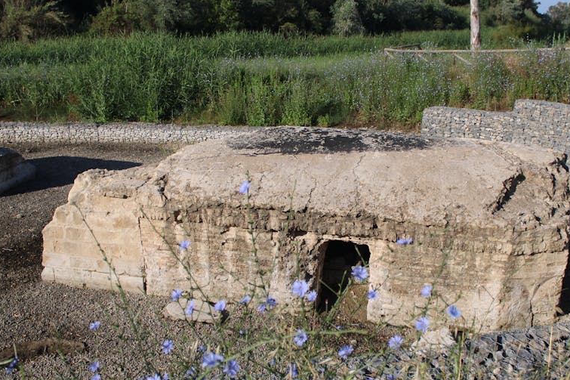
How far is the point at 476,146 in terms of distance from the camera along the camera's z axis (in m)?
5.96

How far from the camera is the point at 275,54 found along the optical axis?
778 inches

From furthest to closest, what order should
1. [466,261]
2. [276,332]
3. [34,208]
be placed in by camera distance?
[34,208] → [466,261] → [276,332]

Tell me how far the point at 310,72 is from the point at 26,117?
20.1ft

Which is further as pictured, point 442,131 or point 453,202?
point 442,131

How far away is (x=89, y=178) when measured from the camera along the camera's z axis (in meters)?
5.91

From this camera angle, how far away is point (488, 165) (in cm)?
533

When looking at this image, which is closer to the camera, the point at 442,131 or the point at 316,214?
the point at 316,214

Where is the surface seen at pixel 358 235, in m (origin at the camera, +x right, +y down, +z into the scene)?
(0.62, 0.38, 4.97)

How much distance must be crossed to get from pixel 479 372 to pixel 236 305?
4.02ft

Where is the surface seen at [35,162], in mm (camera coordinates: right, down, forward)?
(-4197, -456, 10383)

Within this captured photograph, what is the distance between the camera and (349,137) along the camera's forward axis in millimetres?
6382

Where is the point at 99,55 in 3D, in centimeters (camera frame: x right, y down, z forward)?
(-420, -305, 1393)

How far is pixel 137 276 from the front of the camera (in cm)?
588

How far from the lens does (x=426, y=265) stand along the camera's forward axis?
4.80 m

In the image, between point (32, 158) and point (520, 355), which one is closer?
point (520, 355)

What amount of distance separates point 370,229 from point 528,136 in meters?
5.47

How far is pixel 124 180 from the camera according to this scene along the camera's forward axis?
18.8ft

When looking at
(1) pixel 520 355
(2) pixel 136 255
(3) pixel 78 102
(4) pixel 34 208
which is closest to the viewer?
(1) pixel 520 355

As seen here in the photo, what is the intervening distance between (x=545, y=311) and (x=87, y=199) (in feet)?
14.0

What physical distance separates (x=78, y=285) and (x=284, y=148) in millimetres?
2452

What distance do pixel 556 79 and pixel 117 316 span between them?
8897 mm

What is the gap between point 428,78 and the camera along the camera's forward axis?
1175cm
